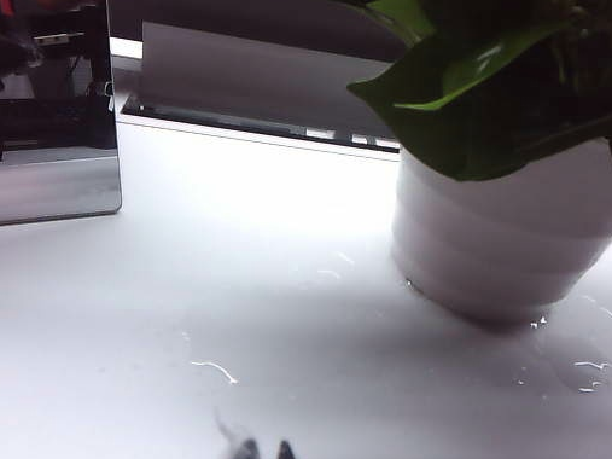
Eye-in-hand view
Input: Which sits further from the lens, the point at (333, 289) or the point at (433, 454)?
A) the point at (433, 454)
B) the point at (333, 289)
Output: B
Input: Could you estimate how much farther the point at (234, 133) is from the camera than the point at (164, 382)?
A) 11.9 centimetres
B) 98.3 centimetres
C) 24.0 centimetres
D) 48.6 centimetres
Output: C
Input: Guess how far the point at (105, 173) is from the lens.
A) 36.1 centimetres
B) 19.1 centimetres
Output: A
